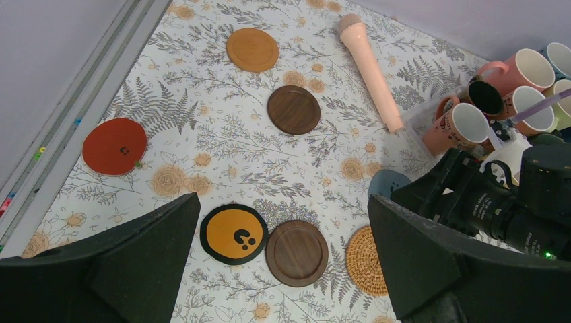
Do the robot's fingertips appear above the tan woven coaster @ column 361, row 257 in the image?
yes
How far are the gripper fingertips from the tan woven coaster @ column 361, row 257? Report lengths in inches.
12.5
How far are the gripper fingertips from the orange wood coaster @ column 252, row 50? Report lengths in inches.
16.4
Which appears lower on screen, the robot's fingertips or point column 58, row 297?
point column 58, row 297
